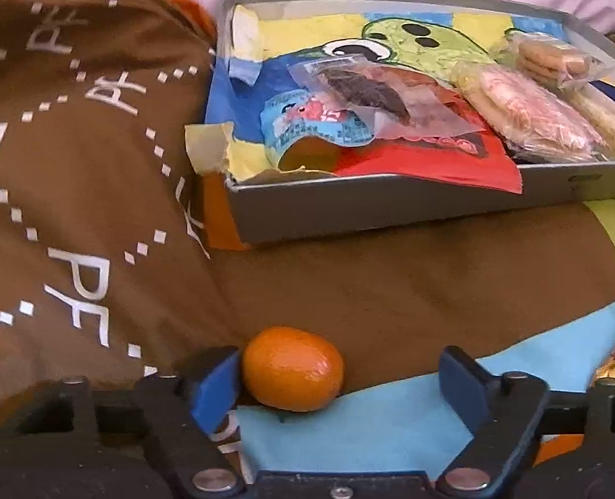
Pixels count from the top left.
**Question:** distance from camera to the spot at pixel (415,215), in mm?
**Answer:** around 184 mm

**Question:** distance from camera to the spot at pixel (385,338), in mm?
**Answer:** around 168 mm

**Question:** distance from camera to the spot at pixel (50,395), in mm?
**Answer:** around 86 mm

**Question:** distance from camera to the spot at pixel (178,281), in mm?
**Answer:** around 156 mm

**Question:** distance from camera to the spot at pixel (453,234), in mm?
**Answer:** around 192 mm

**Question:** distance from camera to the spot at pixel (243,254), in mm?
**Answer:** around 190 mm

